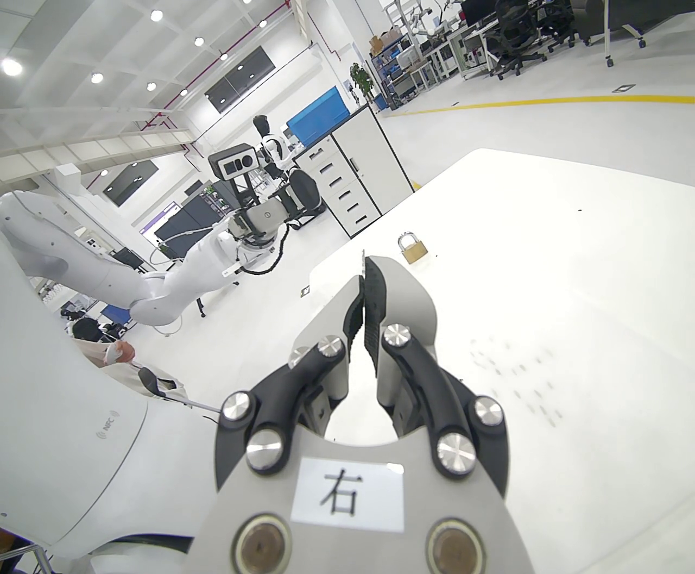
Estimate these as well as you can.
point (277, 348) depth estimate (meters) ... 2.09
point (291, 281) depth estimate (meters) ... 2.83
point (359, 76) depth estimate (meters) ... 5.35
point (519, 157) depth estimate (meters) ... 0.54
point (195, 69) depth estimate (meters) ... 5.35
